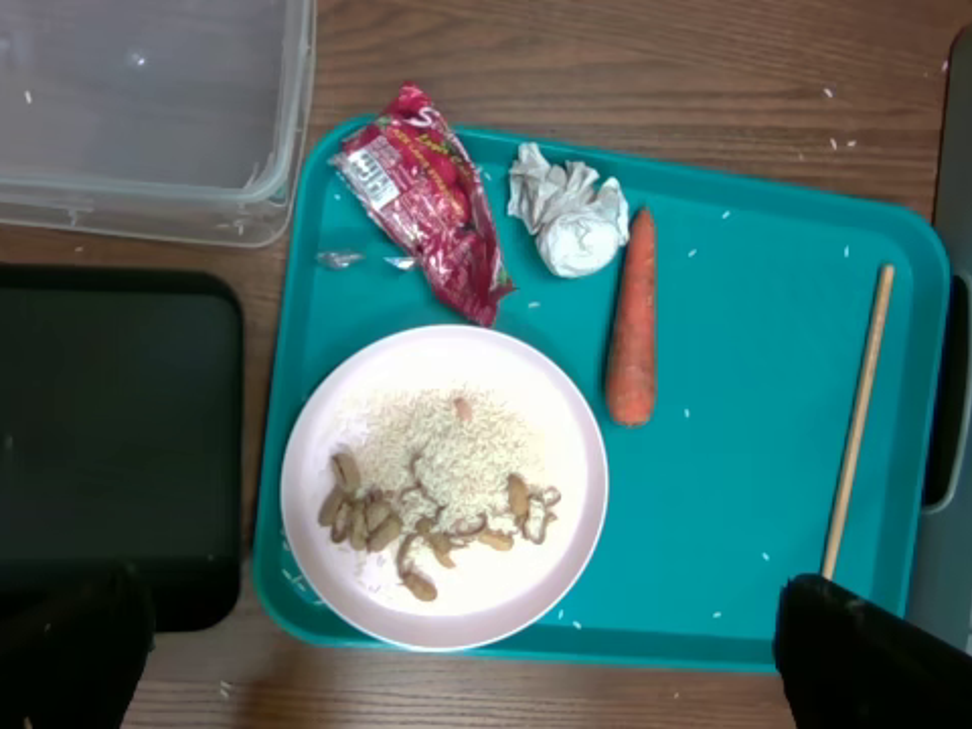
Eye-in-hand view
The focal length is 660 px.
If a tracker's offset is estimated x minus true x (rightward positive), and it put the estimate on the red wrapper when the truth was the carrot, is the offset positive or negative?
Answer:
negative
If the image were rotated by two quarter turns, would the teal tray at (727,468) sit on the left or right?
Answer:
left
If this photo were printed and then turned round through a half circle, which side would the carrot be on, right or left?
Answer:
left
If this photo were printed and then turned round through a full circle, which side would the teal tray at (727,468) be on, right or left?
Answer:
right
